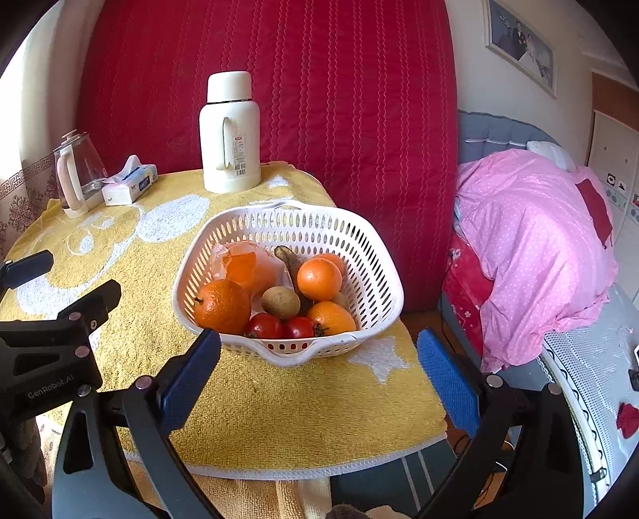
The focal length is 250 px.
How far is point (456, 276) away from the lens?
102.2 centimetres

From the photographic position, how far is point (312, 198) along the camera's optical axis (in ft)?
1.51

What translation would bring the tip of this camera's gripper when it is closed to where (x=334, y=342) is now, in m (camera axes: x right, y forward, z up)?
(0.009, 0.004, -0.009)

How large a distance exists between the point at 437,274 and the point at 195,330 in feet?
3.88

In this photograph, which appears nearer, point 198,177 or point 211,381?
point 211,381

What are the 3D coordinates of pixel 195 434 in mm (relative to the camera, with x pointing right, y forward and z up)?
(-88, 129, -126)

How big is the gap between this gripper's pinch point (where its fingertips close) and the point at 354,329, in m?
0.07

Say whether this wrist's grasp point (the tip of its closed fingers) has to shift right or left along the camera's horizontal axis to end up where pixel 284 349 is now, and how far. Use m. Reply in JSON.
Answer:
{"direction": "left", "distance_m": 0.020}

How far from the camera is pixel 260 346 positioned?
126mm

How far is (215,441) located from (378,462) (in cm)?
11.7

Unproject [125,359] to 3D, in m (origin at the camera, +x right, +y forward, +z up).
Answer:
(-0.181, 0.167, -0.092)

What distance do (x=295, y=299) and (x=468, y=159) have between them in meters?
1.40

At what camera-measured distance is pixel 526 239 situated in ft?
2.12

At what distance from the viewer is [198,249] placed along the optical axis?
199 millimetres

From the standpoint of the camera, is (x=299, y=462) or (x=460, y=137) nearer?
(x=299, y=462)

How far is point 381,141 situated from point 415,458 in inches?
38.05

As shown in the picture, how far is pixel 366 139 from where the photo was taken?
844 millimetres

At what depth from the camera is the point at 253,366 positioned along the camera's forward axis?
0.19 m

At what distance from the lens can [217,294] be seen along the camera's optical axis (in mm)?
145

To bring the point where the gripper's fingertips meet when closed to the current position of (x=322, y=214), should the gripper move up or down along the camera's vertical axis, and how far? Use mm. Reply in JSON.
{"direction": "up", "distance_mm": 87}

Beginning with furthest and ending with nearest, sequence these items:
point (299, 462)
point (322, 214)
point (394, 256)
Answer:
1. point (394, 256)
2. point (322, 214)
3. point (299, 462)

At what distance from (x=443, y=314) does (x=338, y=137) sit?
969mm

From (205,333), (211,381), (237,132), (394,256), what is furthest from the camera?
(394,256)

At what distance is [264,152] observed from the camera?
81.7cm

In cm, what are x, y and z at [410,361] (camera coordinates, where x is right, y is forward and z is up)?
(8.8, 20.4, -9.3)

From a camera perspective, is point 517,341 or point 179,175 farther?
point 517,341

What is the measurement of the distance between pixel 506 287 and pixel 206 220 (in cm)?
95.0
